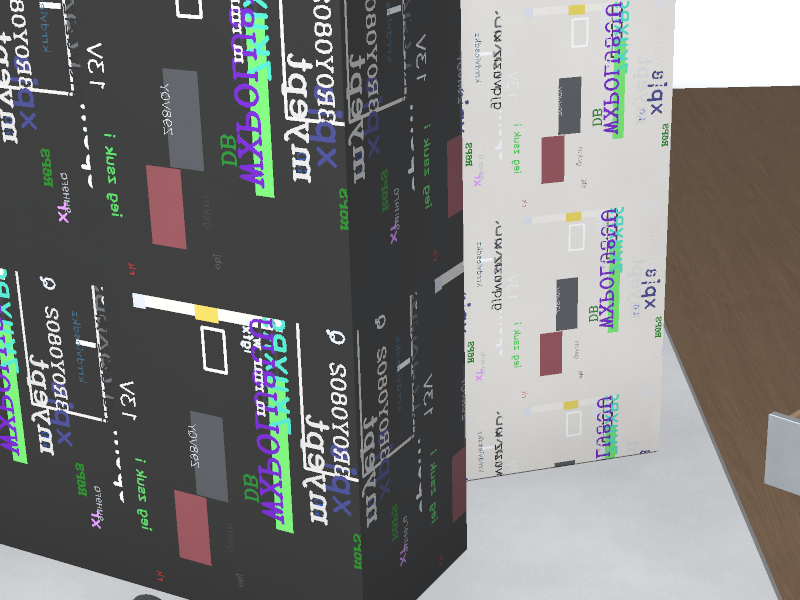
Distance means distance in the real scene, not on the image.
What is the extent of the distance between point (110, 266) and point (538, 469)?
15.8cm

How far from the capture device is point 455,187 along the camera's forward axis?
0.383m

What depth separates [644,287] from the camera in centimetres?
45.7

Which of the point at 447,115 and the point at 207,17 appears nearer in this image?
the point at 207,17

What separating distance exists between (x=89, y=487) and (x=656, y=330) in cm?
17.5

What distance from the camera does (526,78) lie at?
42.4cm

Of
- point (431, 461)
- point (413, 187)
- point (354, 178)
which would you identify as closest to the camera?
point (354, 178)

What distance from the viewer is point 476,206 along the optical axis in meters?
0.433

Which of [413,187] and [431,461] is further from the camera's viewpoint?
[431,461]

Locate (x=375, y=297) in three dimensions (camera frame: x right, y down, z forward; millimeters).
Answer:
(-6, -1, 355)

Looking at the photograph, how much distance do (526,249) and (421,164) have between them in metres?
0.085

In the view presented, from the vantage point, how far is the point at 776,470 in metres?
1.883

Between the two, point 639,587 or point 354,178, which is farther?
point 639,587

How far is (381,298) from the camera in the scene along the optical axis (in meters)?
0.358

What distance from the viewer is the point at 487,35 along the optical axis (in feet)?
1.369

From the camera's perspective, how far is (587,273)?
450mm

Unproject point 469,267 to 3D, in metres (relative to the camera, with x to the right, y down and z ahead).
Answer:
(0.020, -0.009, 0.439)

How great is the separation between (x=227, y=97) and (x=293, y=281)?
4.5 cm

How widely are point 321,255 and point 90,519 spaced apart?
0.116 m

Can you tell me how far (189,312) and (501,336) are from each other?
0.113 m

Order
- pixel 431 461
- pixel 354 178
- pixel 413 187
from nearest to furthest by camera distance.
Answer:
pixel 354 178, pixel 413 187, pixel 431 461

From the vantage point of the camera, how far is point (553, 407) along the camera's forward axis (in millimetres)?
462

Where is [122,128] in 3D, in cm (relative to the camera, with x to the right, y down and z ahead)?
(-6.6, -4.1, 36.2)
